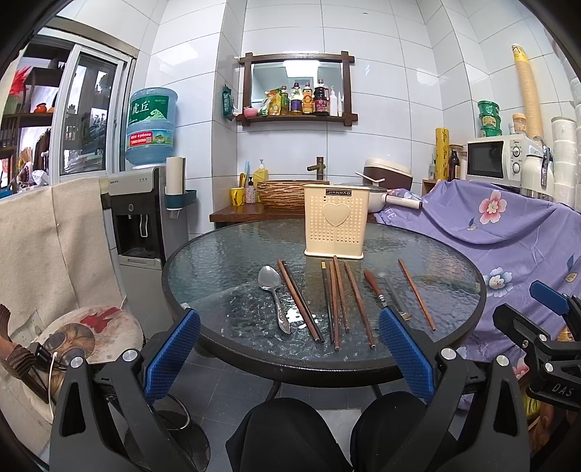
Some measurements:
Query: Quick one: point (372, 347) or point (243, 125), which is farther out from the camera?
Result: Point (243, 125)
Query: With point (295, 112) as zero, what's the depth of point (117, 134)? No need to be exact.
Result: -0.38 m
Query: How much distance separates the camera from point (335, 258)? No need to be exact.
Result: 0.46 m
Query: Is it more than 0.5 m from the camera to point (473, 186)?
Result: Yes
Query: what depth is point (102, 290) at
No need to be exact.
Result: 0.79 m
